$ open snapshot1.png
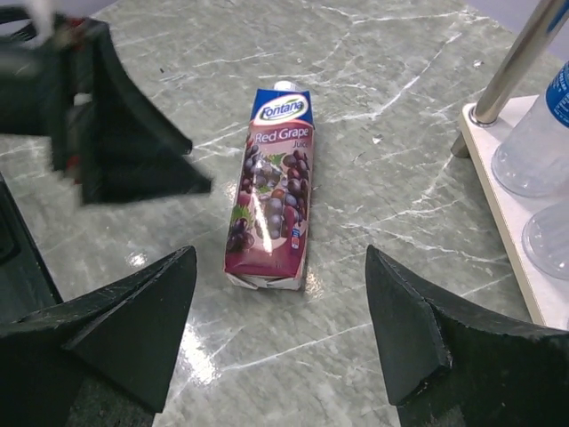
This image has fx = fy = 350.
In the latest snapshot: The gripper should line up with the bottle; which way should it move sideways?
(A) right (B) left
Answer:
(A)
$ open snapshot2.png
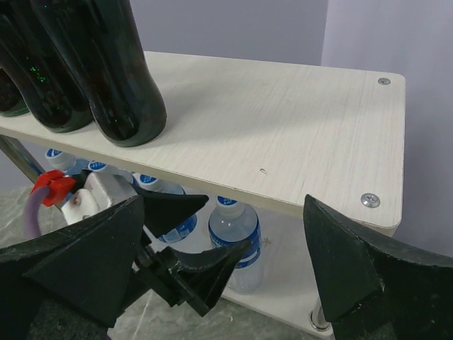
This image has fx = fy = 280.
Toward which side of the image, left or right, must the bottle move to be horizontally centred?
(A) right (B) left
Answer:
(A)
